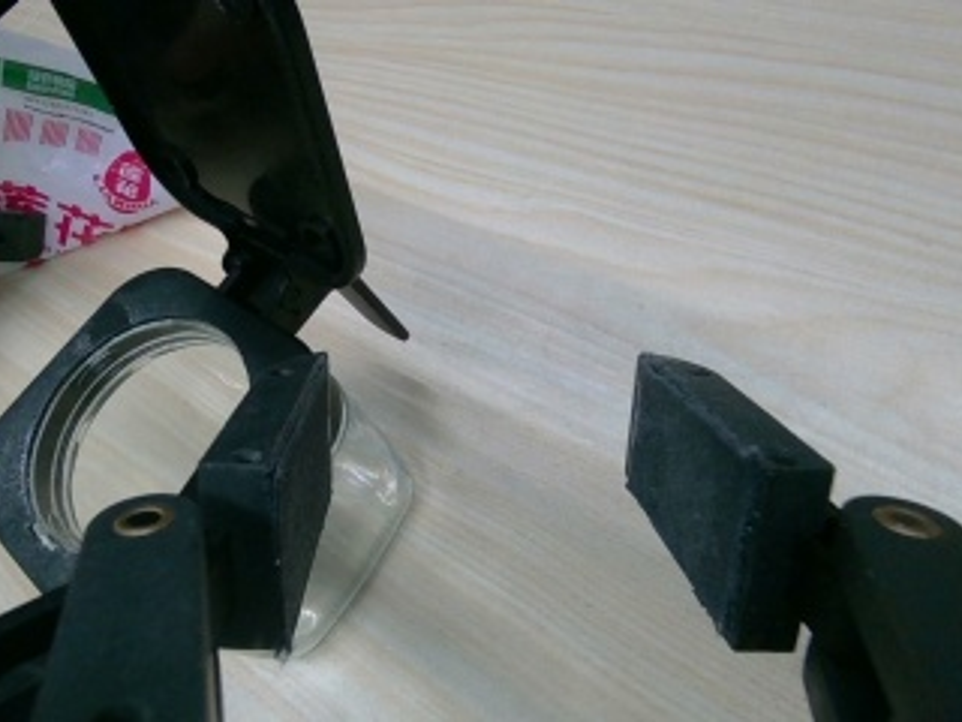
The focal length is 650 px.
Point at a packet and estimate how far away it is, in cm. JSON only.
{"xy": [16, 145], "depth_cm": 27.2}
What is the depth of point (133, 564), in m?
0.06
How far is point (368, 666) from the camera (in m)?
0.19
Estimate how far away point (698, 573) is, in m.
0.08
